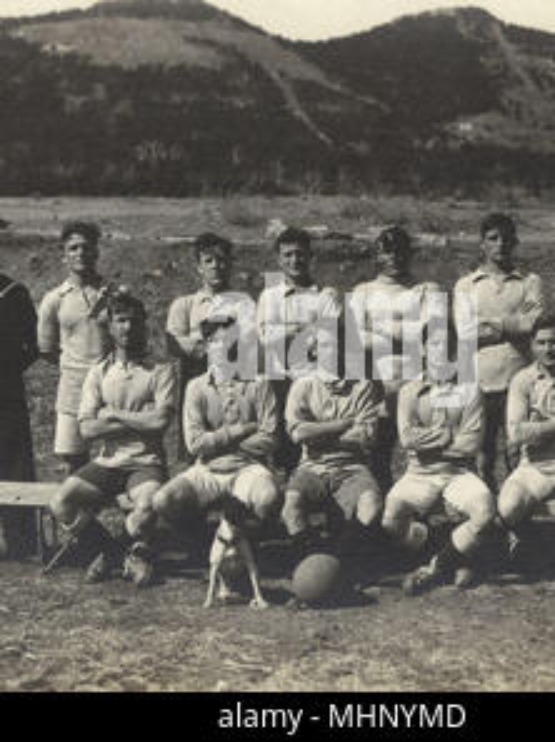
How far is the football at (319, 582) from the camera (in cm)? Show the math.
Opposite edges: (316, 553), (316, 605)
Actual size ≈ 25.3 cm
Size in the image = 605 − 553 = 52 px
Focal length ≈ 1070 px
Distance = focal length × actual size / size in the image = 1070 × 25.3 / 52 = 520.6 cm
